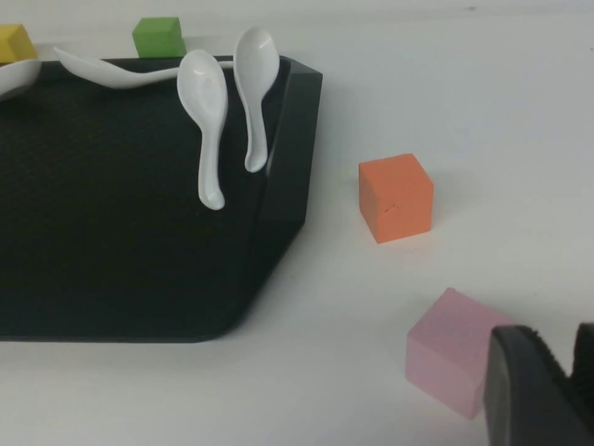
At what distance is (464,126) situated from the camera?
39.5 centimetres

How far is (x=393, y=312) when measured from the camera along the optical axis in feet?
0.91

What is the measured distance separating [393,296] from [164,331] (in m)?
0.12

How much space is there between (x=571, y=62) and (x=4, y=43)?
0.47 meters

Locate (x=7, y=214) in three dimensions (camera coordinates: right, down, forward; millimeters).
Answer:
(-177, -5, 351)

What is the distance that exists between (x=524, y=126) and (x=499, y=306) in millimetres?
168

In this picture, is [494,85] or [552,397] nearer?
[552,397]

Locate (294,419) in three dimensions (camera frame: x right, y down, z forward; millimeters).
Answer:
(-1, 84, 241)

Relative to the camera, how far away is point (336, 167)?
371 mm

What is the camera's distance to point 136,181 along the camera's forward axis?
0.37 metres

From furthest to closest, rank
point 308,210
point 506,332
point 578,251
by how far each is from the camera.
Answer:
point 308,210 → point 578,251 → point 506,332

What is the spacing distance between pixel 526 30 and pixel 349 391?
39.3 cm

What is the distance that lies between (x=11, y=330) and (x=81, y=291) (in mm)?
37

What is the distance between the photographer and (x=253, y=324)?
0.918 ft

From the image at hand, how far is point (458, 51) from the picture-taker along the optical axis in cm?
47.8

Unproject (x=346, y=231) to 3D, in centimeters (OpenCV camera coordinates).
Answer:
(2.9, 0.5, 32.4)

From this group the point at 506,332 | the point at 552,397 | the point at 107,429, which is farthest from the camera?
the point at 107,429

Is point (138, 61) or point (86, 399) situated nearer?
point (86, 399)

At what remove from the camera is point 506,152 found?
369 millimetres

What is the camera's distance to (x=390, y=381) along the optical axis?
251 millimetres

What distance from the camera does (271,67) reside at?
0.45 m

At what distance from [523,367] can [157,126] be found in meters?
0.36

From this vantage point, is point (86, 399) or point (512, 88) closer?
point (86, 399)
